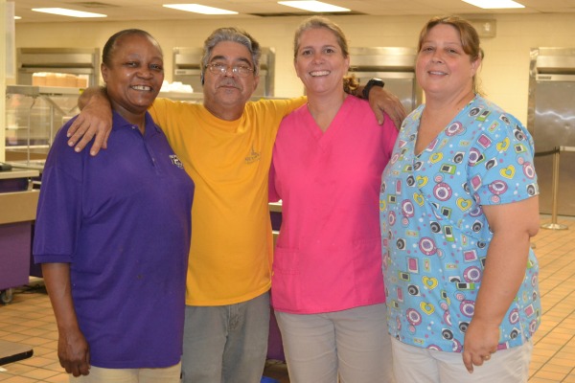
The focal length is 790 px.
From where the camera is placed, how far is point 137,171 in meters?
2.05

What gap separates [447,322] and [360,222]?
48 centimetres

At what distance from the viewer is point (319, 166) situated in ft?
7.98

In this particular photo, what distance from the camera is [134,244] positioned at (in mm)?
2047

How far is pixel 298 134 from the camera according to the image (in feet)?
8.27

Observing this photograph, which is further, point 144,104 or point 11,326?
point 11,326

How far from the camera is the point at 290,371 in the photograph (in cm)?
253

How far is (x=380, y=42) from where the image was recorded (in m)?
11.6

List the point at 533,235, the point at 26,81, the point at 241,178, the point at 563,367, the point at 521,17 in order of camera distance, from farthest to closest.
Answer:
the point at 26,81 → the point at 521,17 → the point at 563,367 → the point at 241,178 → the point at 533,235

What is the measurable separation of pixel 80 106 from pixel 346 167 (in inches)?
32.1

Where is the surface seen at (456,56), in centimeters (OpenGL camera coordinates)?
(44, 36, -207)

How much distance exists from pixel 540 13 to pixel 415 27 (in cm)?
169

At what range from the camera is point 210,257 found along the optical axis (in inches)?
94.5

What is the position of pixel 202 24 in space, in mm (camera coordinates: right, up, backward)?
(-1347, 2656, -12516)

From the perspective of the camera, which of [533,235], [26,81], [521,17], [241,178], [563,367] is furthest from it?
[26,81]

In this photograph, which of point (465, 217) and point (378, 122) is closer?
point (465, 217)

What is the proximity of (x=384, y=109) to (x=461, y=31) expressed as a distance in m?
0.48

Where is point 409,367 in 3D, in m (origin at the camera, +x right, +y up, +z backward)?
(0.33, -0.48, -2.13)

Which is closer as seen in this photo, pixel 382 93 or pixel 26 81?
pixel 382 93

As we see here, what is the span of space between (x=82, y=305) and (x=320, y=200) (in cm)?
77

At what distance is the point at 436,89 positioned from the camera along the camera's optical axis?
206 cm

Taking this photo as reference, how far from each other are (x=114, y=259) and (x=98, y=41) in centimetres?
1217

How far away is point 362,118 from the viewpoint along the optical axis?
249 cm
